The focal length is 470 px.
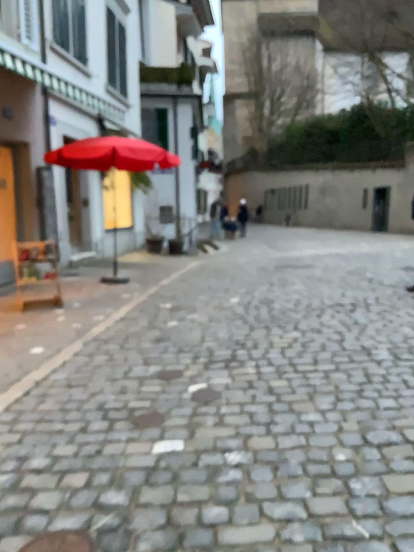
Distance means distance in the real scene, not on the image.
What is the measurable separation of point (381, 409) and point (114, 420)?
5.08 feet

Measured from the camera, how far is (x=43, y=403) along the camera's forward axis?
9.83 feet

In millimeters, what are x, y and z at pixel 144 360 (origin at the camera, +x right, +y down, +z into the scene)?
(-494, 723, 3744)

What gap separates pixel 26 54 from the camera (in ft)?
15.3

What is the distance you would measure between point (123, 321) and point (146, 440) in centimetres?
244

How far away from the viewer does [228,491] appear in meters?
2.01

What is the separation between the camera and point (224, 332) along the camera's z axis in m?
4.41

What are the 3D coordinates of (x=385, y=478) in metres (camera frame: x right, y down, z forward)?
(0.78, 0.91, 2.03)

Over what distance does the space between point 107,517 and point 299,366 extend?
1.91m

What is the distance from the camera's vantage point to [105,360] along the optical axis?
3752 millimetres

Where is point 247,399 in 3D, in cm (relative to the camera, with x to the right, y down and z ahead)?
(26, 82, 295)

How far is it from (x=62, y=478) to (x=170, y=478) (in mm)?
507

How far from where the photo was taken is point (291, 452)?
2.28 metres

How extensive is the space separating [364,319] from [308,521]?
9.99 feet

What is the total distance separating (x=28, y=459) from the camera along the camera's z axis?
2354 millimetres

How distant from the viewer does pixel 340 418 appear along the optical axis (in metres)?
2.61

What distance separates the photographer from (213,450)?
2352 millimetres
